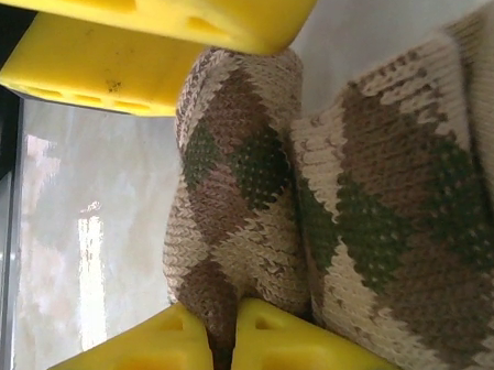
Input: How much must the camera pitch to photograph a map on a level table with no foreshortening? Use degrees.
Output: 43°
